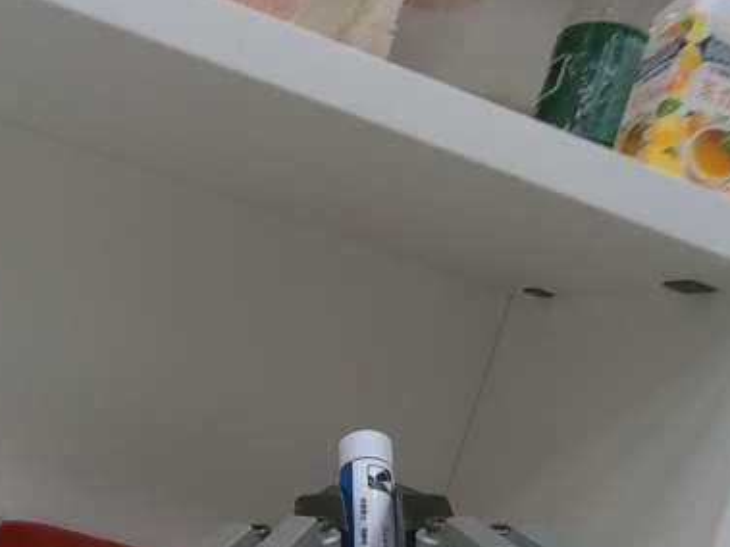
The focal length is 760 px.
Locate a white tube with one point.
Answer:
(368, 494)

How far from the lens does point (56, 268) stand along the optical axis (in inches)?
16.50

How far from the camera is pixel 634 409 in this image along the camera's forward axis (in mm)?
298

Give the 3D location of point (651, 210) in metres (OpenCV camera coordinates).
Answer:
(0.085, -0.018, 0.229)

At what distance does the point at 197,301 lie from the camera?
0.433 metres

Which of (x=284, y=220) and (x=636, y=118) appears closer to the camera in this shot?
(x=636, y=118)

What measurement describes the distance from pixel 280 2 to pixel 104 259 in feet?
0.792

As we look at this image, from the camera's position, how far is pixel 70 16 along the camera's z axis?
0.674ft

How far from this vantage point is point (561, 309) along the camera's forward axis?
39.6cm

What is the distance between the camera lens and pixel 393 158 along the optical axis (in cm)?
24.5

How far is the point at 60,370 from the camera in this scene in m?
0.418

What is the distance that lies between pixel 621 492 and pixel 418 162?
15.1 centimetres

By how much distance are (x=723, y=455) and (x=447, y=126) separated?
0.137 m

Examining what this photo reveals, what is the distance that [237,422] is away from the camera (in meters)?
0.435

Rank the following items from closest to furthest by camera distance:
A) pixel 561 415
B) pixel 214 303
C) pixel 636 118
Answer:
pixel 636 118, pixel 561 415, pixel 214 303

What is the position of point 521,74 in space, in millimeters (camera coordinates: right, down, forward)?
(94, -120, 473)

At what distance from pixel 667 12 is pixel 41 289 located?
33.7cm

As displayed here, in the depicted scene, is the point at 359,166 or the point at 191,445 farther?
the point at 191,445
